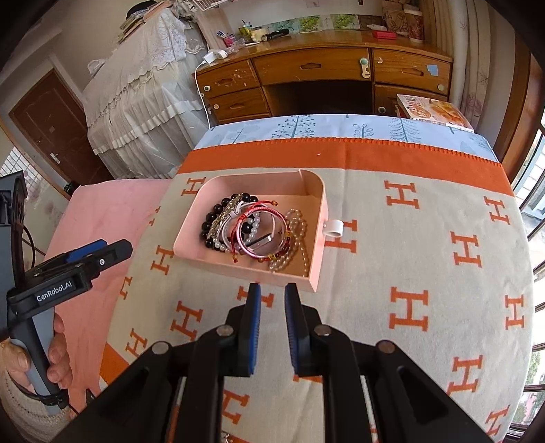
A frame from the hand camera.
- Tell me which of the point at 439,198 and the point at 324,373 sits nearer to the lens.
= point at 324,373
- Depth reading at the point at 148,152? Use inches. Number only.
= 51.5
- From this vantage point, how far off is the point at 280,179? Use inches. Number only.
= 10.6
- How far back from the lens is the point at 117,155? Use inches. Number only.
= 56.6
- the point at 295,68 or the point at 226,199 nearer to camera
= point at 226,199
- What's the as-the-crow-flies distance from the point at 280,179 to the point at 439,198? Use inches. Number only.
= 8.7
